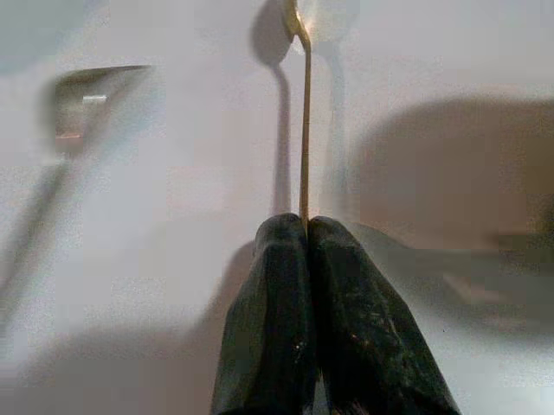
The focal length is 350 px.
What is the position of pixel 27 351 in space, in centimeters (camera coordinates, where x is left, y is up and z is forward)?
(7.1, -4.2, 10.0)

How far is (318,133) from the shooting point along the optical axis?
0.129 metres

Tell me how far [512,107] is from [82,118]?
165 mm

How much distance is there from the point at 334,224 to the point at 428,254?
0.029 m

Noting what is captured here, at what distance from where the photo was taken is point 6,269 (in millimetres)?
115

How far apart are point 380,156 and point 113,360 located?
10.1 centimetres

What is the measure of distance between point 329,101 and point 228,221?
62 millimetres

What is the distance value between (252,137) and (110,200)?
5.6 centimetres

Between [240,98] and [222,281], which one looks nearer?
[222,281]

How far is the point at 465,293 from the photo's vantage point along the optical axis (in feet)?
0.306

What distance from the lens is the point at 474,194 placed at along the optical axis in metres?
0.108

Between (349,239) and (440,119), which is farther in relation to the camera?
(440,119)

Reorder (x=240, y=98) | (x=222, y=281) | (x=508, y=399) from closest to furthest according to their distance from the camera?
(x=508, y=399)
(x=222, y=281)
(x=240, y=98)

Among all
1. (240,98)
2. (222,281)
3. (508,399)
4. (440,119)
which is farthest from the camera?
(240,98)

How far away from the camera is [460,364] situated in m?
0.084

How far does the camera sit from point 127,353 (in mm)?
95

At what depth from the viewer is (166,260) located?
0.109m

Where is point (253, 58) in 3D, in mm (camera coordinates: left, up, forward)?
(11, 65, 158)

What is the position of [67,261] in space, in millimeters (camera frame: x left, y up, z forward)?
(68, -19, 114)

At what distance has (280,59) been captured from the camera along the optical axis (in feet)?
0.503

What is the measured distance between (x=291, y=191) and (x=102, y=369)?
0.244 feet

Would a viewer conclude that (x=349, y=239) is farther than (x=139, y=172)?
No

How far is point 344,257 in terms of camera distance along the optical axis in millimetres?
75
